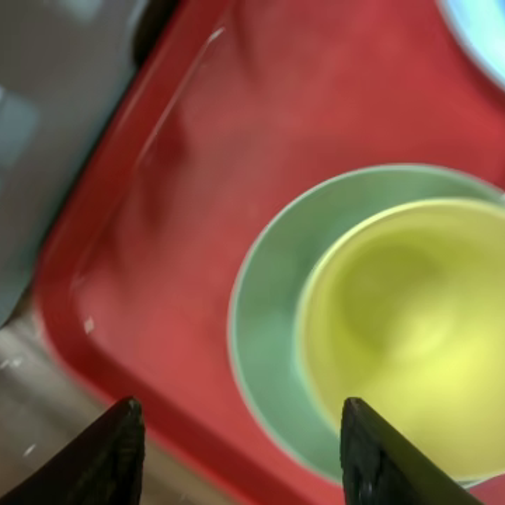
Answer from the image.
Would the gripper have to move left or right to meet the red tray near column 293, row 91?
Right.
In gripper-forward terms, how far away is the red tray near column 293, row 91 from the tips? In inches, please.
About 6.0 in.
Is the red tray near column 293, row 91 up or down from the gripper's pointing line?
Up.
